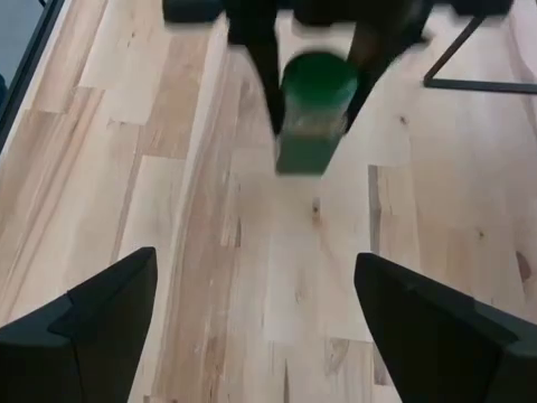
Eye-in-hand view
In gripper coordinates, the vertical delta from the gripper's pointing axis to the green-lidded jar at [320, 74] is 2.1 inches up.
The TCP must translate sideways to align with the green-lidded jar, by 1.9 inches right.
For the fingertips to be even with the green-lidded jar, the arm must advance 5.4 inches.
